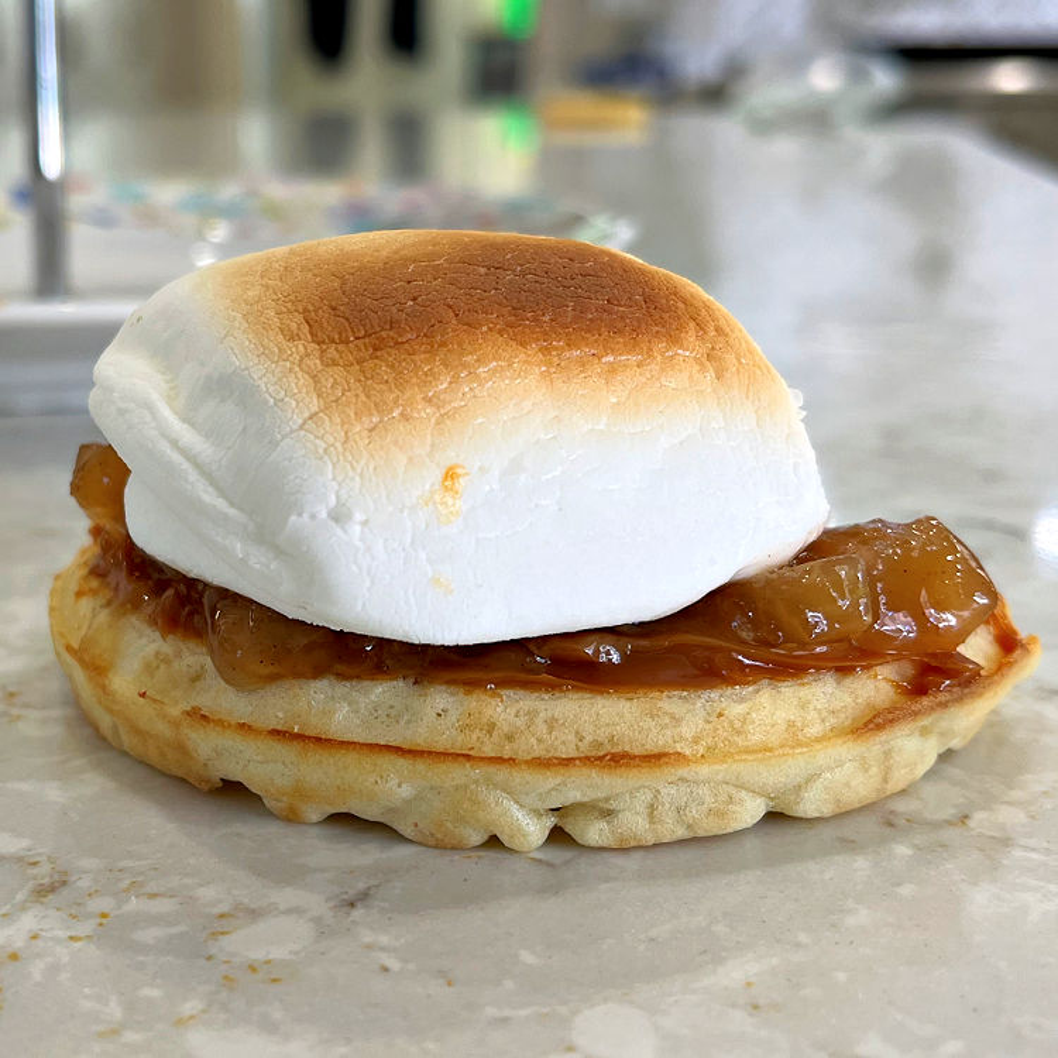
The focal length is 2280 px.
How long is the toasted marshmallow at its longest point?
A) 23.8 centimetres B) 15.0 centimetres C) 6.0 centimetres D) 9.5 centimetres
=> C
